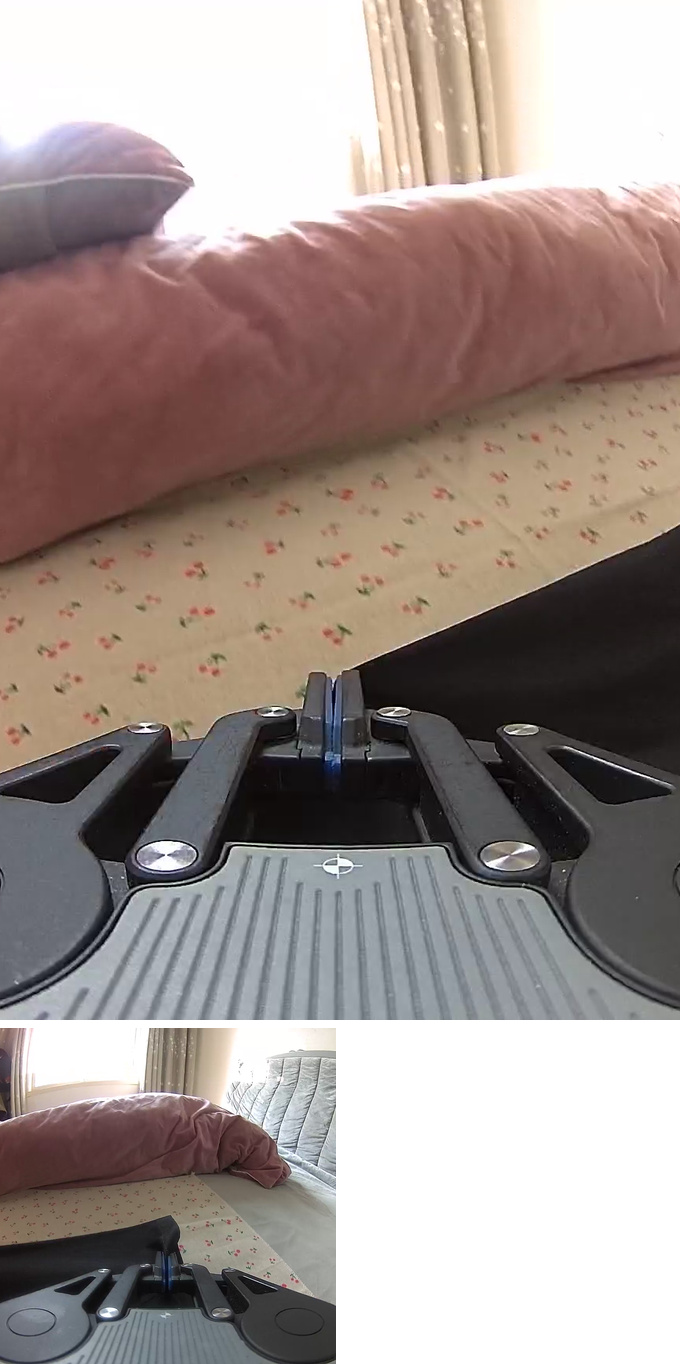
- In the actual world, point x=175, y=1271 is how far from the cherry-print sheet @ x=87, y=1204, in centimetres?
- about 30.2 centimeters
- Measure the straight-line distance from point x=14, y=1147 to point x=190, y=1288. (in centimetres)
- about 44.2 centimeters
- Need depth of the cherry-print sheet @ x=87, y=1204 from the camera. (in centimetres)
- about 34.9 centimeters
